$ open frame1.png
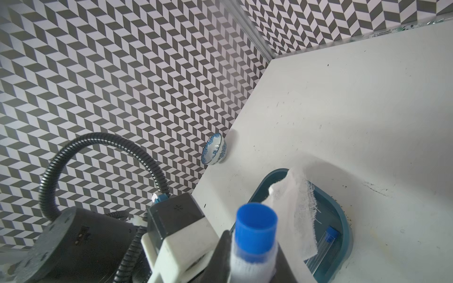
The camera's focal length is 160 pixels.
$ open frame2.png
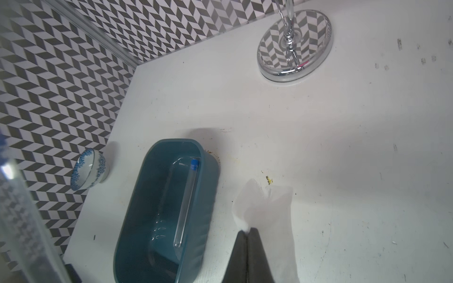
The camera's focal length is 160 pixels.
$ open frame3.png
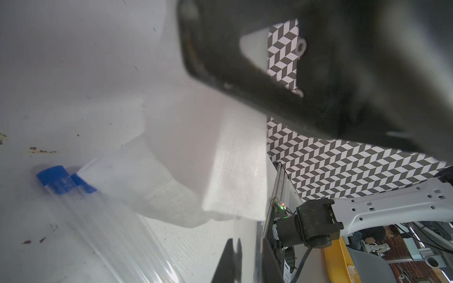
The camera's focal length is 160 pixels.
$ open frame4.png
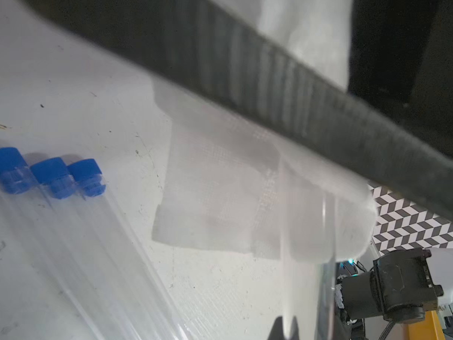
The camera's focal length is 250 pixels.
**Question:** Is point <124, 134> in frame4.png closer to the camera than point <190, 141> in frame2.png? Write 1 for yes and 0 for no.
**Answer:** 1

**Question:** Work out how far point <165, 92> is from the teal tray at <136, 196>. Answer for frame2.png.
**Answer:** Roughly 32.1 centimetres.

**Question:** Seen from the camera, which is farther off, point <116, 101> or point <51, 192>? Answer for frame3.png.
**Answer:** Point <116, 101>.

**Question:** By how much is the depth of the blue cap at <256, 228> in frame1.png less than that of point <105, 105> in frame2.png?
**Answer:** 52.9 centimetres.

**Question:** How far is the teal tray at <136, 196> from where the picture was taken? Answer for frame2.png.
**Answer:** Roughly 30.6 centimetres.

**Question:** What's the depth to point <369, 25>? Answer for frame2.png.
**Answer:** Roughly 27.4 centimetres.

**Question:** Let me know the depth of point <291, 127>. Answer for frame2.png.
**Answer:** Roughly 27.5 centimetres.

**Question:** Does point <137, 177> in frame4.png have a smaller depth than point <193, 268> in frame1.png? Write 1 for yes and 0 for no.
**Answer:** 0

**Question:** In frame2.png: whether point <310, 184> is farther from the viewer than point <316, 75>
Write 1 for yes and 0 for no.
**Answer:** 0

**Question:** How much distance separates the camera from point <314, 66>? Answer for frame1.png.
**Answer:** Roughly 44.7 centimetres.

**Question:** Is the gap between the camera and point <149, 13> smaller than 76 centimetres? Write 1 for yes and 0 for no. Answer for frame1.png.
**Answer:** 1

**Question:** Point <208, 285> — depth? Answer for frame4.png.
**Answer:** Roughly 22.5 centimetres.

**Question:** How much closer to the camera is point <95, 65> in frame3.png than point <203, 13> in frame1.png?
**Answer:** 32.8 centimetres.

